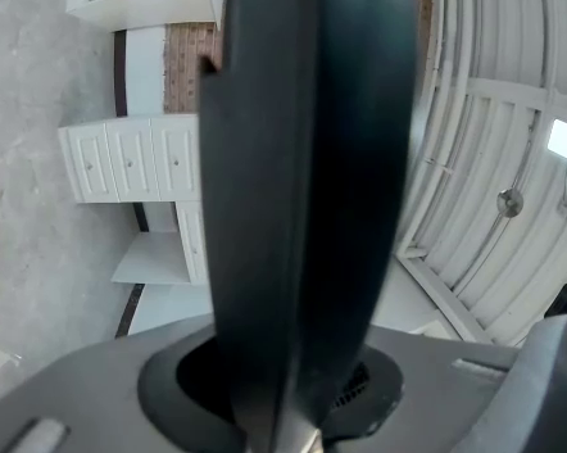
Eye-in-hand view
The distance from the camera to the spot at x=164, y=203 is 57.1 inches.
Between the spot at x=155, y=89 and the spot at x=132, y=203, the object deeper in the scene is the spot at x=132, y=203.
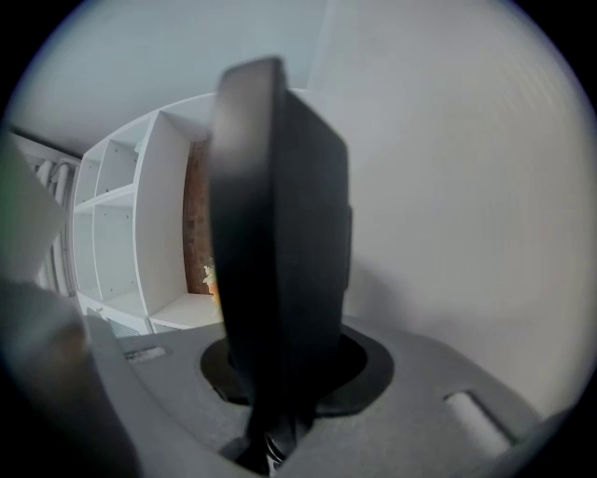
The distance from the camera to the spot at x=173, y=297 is 16.7 inches.
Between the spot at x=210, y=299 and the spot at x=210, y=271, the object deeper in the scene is the spot at x=210, y=299.
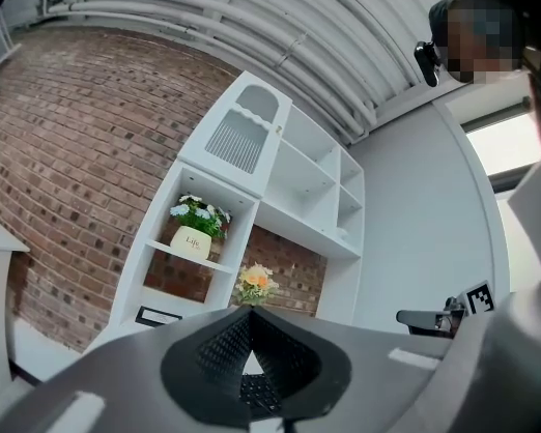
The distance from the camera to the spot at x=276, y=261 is 35.2 inches.
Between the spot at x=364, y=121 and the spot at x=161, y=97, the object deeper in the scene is the spot at x=364, y=121.
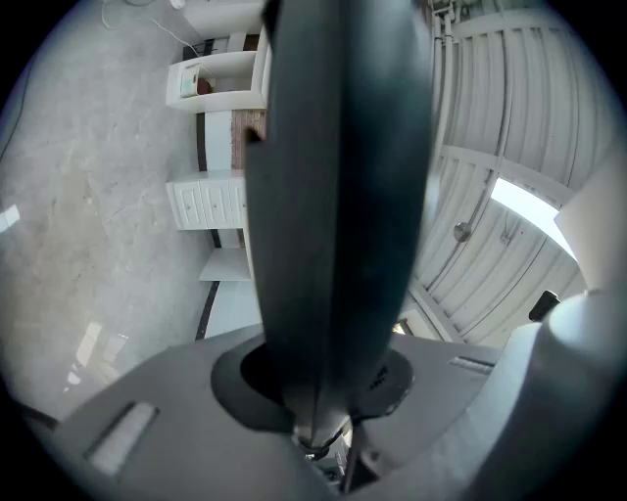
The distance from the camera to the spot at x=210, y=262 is 61.8 inches.
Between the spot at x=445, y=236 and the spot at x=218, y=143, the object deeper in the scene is the spot at x=445, y=236.
